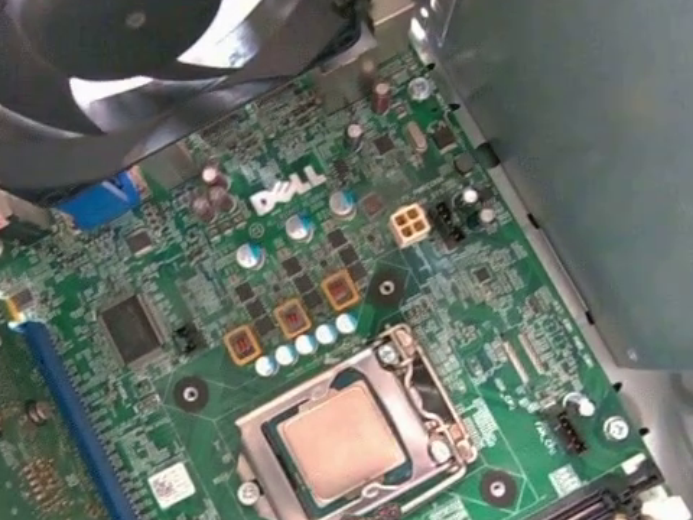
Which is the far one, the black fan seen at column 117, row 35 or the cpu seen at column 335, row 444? The cpu
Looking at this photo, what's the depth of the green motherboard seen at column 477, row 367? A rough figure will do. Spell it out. Nineteen centimetres
